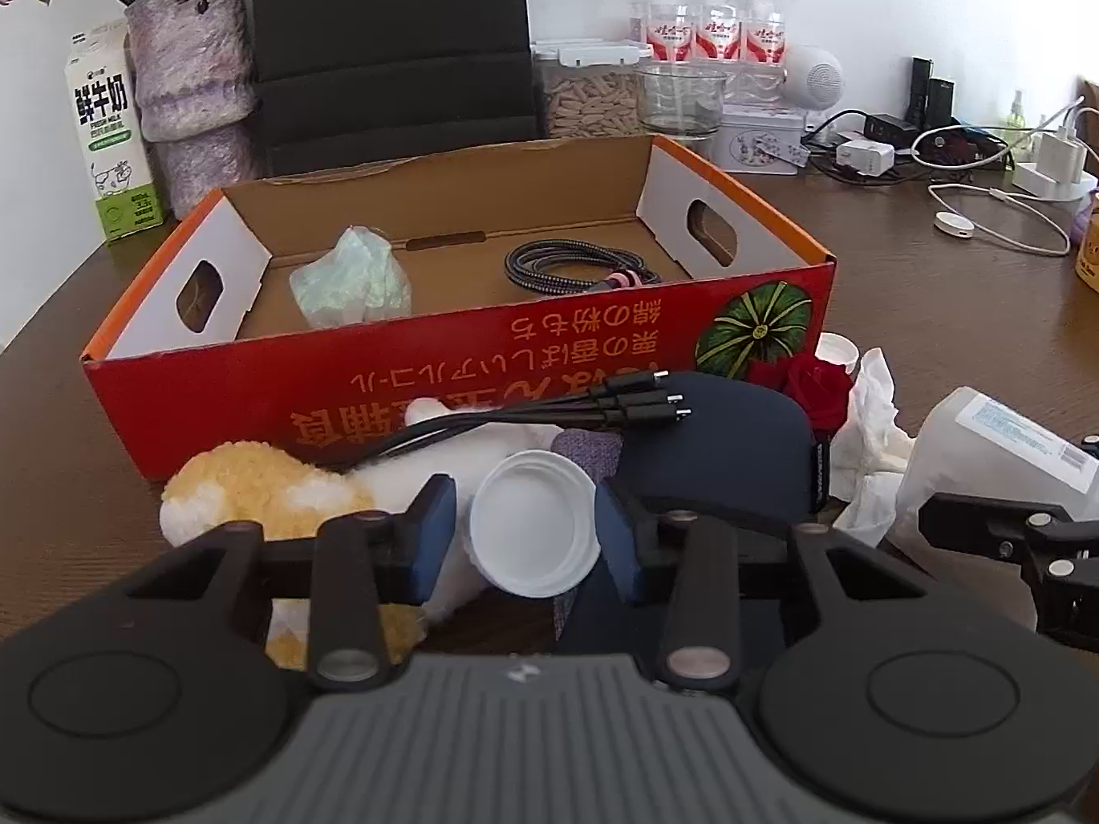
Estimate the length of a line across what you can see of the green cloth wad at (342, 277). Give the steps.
Real size ≈ 6.2 cm
Endpoints: (288, 286), (402, 268)
Apparent size = sqrt((402 - 288)^2 + (286 - 268)^2) = 115 px
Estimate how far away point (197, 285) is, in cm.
31.5
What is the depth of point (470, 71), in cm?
51.0
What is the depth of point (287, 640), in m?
0.135
